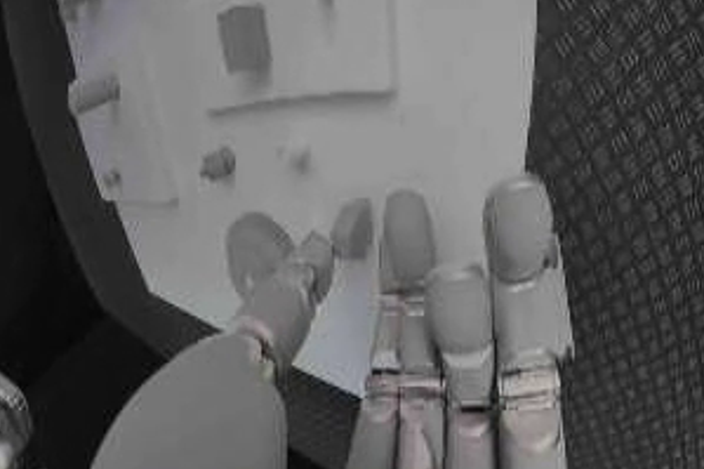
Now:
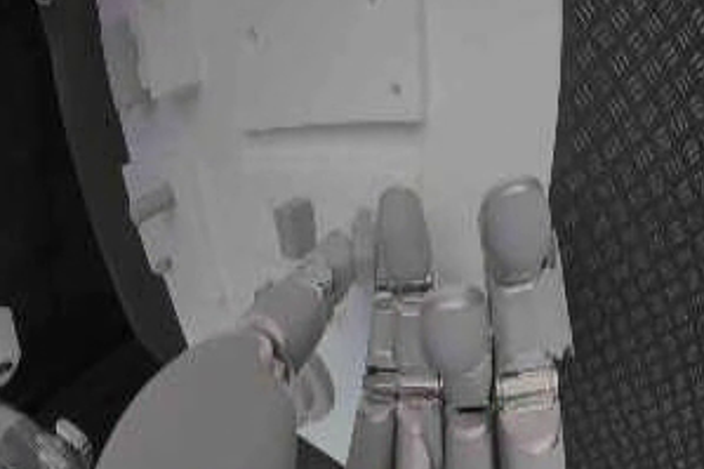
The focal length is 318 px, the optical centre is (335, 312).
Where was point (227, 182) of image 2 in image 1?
[172, 44]
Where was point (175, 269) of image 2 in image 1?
[123, 182]
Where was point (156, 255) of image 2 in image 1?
[102, 166]
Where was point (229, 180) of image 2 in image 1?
[174, 40]
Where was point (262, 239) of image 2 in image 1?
[209, 93]
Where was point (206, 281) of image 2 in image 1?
[154, 183]
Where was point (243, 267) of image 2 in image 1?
[191, 144]
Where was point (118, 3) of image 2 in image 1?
out of view
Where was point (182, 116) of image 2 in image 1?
out of view
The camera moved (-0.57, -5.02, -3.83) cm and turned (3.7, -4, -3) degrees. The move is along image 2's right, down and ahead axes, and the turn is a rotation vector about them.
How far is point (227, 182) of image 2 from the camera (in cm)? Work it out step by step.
Match in image 1: (172, 44)
Lens distortion: too large to triangulate
Depth ~ 19.7 cm
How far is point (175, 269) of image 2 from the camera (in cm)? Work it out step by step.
Match in image 1: (123, 182)
Lens distortion: too large to triangulate
Depth ~ 28.6 cm
